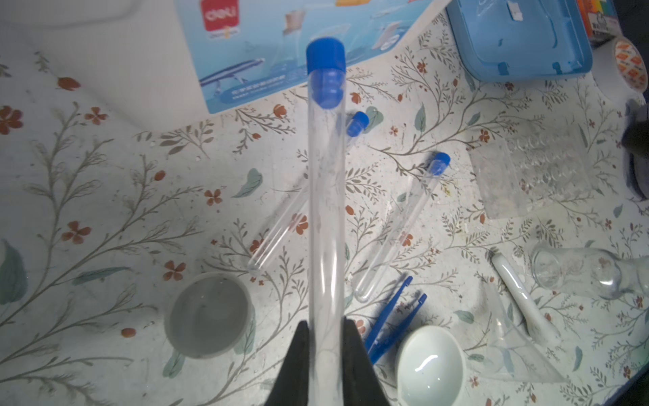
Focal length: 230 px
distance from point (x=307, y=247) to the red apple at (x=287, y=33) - not found
worktop in view - yes
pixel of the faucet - no faucet in view
